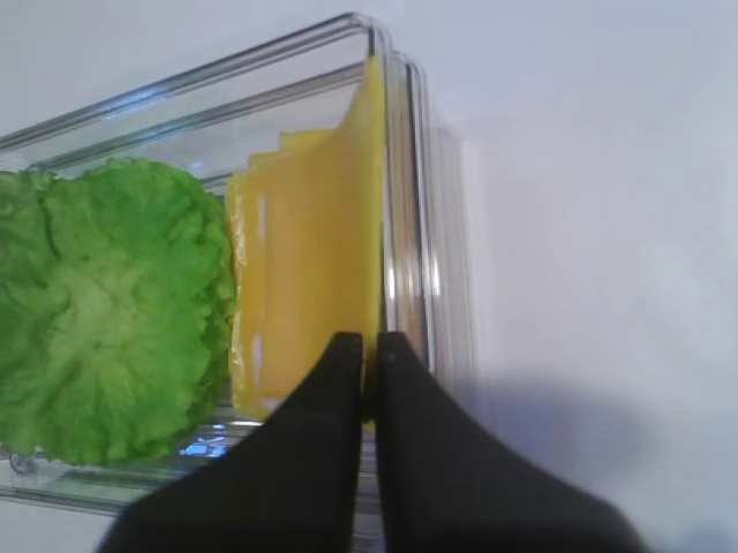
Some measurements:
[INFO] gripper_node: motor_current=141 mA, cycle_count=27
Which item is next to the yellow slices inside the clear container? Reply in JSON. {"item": "green lettuce", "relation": "next to", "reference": "yellow slices"}
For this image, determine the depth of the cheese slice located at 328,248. About 17.2cm.
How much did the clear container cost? I can't tell the clear container's price from the photo.
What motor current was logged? The logged motor current was 141 mA.
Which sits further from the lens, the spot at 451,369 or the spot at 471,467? The spot at 451,369.
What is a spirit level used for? A spirit level is used to check whether a surface is perfectly horizontal or vertical.
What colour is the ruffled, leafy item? The ruffled, leafy item is green.
